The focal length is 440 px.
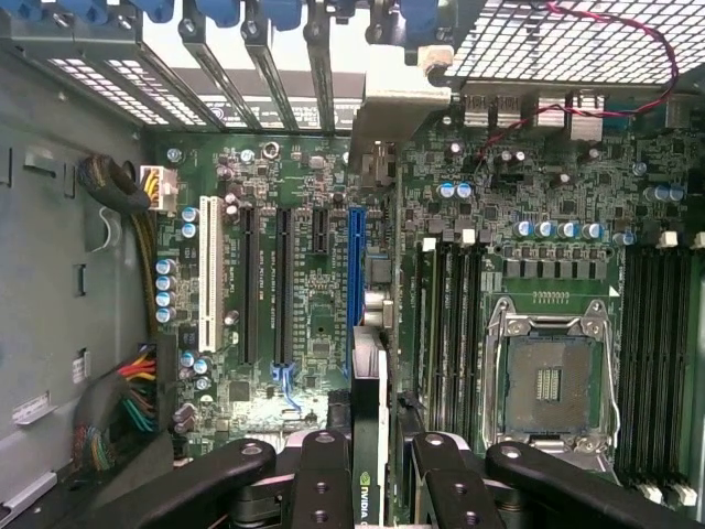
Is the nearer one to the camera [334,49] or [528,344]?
[334,49]

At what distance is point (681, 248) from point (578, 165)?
74mm

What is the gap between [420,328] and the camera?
0.25m

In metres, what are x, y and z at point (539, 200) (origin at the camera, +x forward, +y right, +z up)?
(0.253, 0.110, 0.041)

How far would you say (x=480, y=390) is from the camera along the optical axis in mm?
257

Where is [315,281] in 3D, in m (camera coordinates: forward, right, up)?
(0.252, -0.021, -0.007)

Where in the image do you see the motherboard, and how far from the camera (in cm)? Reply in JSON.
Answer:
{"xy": [285, 176], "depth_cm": 25.0}

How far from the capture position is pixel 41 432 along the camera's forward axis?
0.552ft

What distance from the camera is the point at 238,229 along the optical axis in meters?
0.25

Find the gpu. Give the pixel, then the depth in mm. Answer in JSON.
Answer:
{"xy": [368, 409], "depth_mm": 130}

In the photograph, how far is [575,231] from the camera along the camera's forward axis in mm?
249

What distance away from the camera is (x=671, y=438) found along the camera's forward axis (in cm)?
25.7

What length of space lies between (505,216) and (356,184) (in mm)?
89

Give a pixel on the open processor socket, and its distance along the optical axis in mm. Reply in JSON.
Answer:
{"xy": [549, 379], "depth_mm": 256}

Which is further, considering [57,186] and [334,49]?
[57,186]

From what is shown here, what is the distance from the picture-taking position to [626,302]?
0.26m

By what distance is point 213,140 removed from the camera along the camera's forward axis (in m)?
0.25

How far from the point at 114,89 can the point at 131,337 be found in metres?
0.13

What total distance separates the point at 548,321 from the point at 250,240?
17.9 centimetres

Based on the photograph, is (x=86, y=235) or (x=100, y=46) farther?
(x=86, y=235)
